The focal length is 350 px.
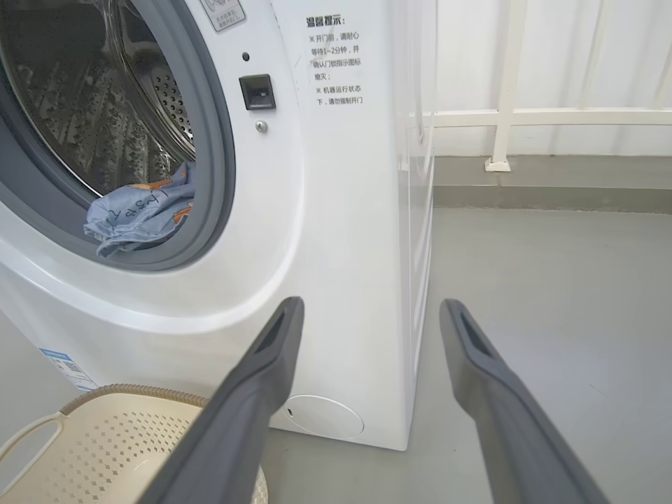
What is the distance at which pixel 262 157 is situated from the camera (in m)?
0.259

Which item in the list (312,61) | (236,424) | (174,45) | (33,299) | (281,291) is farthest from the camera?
(33,299)

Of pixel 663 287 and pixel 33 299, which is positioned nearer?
pixel 33 299

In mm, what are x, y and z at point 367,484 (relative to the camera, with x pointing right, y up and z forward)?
(41, -296, 428)

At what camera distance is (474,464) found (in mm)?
420

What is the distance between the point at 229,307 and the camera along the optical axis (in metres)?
0.367

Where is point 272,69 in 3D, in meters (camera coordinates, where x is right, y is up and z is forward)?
(-0.040, 0.116, 0.219)

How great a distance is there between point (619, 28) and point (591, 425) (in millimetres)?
863

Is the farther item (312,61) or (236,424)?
(312,61)

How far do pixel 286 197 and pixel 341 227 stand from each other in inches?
2.04

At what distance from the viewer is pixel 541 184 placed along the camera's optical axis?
2.825 feet

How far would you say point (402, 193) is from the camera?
0.778 feet

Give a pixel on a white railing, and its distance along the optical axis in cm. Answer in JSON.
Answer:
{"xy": [507, 118], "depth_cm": 84.3}

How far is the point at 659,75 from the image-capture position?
2.420 ft

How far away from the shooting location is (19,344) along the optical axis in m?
0.726

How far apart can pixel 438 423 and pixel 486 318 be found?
0.229 m

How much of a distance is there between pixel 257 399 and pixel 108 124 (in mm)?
577

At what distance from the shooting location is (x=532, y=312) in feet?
2.010
